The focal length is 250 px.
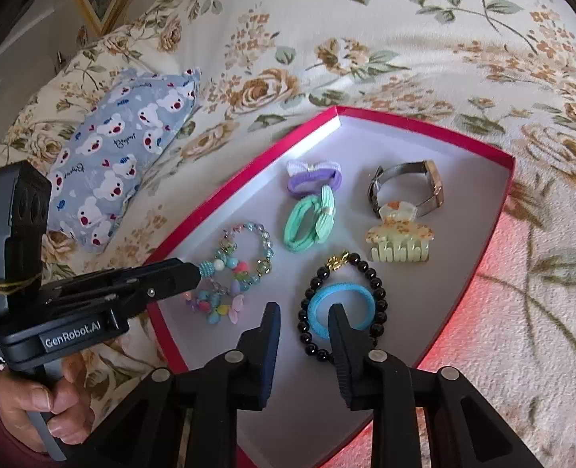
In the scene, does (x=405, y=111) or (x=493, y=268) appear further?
(x=405, y=111)

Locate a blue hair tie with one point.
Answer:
(318, 301)

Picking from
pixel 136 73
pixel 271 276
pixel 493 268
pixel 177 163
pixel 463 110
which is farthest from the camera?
pixel 136 73

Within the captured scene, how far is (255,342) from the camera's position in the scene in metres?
0.085

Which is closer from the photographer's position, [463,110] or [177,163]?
[463,110]

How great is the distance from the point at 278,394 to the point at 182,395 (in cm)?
8.1

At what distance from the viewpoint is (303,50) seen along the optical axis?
38.0 cm

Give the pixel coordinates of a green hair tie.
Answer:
(306, 222)

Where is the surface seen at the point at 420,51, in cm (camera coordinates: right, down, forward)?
(22.5, -32.5, 29.2)

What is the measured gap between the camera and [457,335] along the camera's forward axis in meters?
0.103

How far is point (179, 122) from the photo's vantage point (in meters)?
0.575

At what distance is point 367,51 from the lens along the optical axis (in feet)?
1.098

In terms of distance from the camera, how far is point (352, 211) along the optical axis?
18.9cm

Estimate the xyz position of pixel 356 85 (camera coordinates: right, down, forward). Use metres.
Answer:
(0.114, -0.259, 0.355)

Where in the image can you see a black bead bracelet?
(374, 287)

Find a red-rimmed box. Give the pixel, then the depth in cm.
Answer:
(433, 132), 18.9 cm

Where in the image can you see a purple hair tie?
[315, 176]

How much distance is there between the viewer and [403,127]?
0.702ft

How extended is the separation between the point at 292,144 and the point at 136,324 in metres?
0.268

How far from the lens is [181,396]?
6.0 centimetres

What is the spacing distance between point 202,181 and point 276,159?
0.502 feet

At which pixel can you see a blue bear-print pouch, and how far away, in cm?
[120,148], 45.1 cm

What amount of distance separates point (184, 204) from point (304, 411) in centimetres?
30.9
